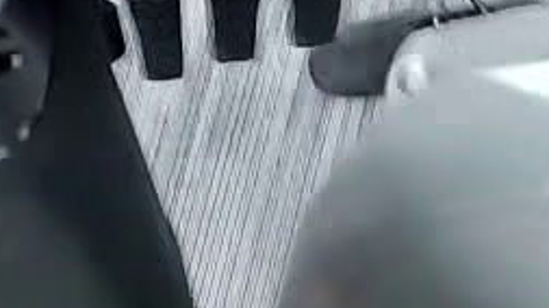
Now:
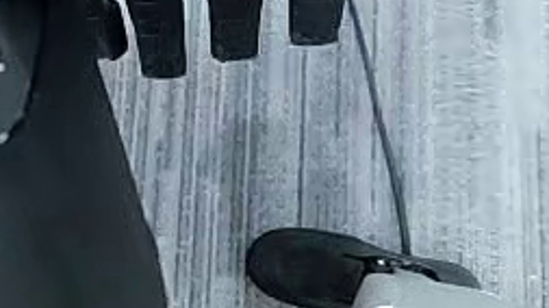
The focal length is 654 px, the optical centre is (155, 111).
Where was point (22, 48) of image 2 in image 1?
on the gripper
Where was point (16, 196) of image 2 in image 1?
on the gripper
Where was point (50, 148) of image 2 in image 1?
on the gripper
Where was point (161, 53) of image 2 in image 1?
on the gripper
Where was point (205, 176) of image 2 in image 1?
out of view
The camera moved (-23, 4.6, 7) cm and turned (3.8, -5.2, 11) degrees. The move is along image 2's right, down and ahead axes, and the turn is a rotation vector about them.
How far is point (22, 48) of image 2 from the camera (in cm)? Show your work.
In image 1: it moves with the camera, so can't triangulate
Depth by eye ≈ 6.2 cm
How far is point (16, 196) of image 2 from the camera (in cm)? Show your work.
In image 1: it moves with the camera, so can't triangulate
Depth by eye ≈ 6.5 cm
